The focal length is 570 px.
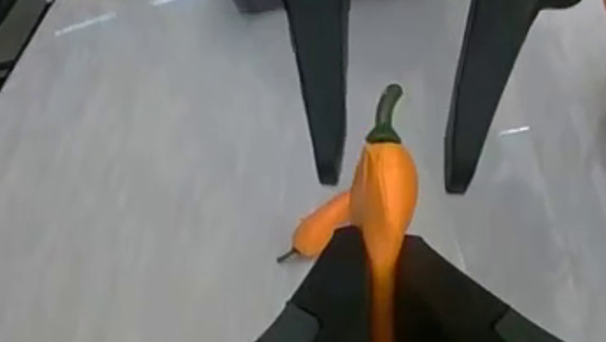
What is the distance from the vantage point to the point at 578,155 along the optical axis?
27.6cm

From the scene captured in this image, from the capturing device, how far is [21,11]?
8.709ft

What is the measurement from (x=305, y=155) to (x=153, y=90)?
0.509 ft

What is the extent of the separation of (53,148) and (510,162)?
31.9 centimetres

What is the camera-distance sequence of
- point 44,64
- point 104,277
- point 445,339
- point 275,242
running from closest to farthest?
point 445,339 < point 275,242 < point 104,277 < point 44,64

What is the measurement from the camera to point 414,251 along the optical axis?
0.097 metres

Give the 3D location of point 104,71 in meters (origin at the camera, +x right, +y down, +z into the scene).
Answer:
(-0.161, -0.081, 0.470)

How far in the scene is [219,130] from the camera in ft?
1.235

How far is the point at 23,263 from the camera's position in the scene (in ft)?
1.167

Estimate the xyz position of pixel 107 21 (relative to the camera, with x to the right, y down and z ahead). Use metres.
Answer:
(-0.177, -0.135, 0.522)

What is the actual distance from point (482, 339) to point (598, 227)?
21.6cm

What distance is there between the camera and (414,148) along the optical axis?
1.031 feet

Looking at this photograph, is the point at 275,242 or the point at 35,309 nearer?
the point at 275,242

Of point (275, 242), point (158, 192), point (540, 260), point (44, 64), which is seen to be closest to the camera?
point (540, 260)

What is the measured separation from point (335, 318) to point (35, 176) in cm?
38.8

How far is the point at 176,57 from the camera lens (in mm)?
450

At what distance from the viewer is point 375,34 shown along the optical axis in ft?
1.273

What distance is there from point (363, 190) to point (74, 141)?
0.355 m

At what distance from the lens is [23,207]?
390 millimetres

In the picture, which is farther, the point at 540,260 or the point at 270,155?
the point at 270,155

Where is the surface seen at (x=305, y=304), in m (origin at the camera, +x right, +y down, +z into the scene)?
(0.000, 0.018, 0.076)

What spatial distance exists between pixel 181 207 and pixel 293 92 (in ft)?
0.343
